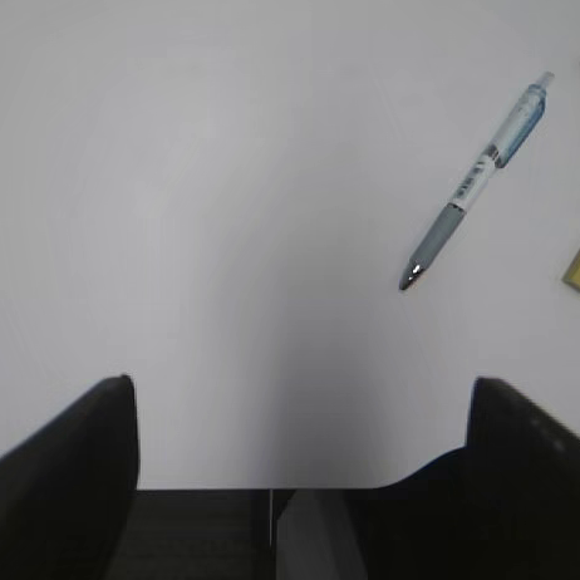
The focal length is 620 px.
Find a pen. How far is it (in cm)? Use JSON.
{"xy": [529, 109], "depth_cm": 34.7}
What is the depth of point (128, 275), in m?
0.343
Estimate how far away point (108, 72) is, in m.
0.343
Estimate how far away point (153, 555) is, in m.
0.348
